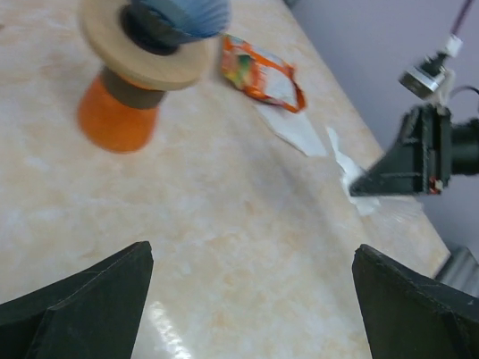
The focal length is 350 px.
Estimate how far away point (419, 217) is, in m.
0.733
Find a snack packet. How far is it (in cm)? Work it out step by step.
Position in the image: (257, 73)
Edge pixels: (222, 56), (304, 96)
Apparent size = sqrt((304 - 222)^2 + (96 - 56)^2) = 91 px
True size: about 15.4 cm
Depth = focal length * true size / apparent size = 350 * 15.4 / 91 = 59.2 cm
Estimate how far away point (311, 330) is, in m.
0.457
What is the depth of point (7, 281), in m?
0.301
